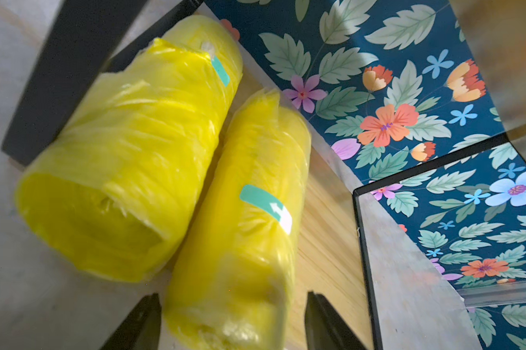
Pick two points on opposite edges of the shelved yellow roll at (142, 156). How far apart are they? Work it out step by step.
Actual span ≈ 13.5 cm
Endpoints: (65, 256), (233, 40)
Apparent span = √((233 - 65)² + (256 - 40)²) = 274 px
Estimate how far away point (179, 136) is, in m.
0.094
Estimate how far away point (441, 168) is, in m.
0.444
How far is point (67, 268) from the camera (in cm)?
10.4
